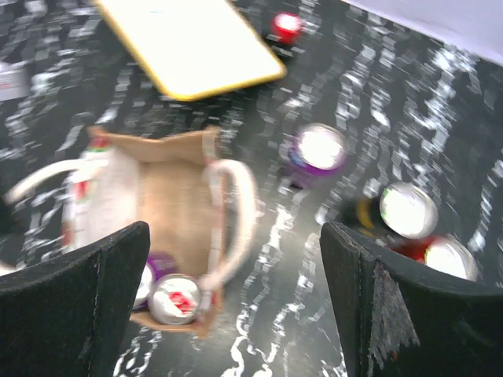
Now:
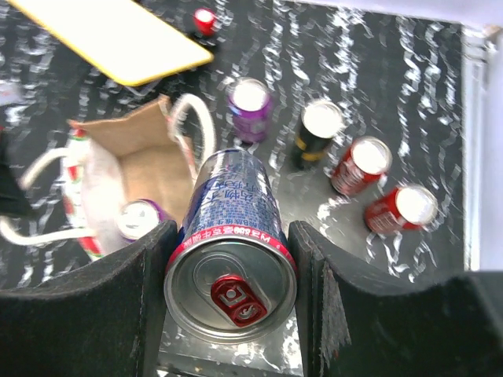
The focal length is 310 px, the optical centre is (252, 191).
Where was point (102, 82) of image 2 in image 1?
hidden
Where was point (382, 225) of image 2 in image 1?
hidden
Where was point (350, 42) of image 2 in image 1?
[451, 93]
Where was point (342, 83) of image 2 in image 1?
[425, 141]
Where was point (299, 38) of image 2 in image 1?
[391, 71]
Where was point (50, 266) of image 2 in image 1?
hidden
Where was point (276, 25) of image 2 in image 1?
[365, 48]
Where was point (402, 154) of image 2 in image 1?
[473, 248]
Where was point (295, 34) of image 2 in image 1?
[388, 65]
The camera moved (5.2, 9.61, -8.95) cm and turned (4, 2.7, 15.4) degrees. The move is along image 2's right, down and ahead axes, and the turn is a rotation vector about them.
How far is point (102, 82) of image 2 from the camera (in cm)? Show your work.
Same point in image 1: hidden, so can't triangulate
Depth by eye ≈ 58.9 cm
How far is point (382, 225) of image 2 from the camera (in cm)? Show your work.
Same point in image 1: hidden, so can't triangulate
Depth by eye ≈ 46.8 cm
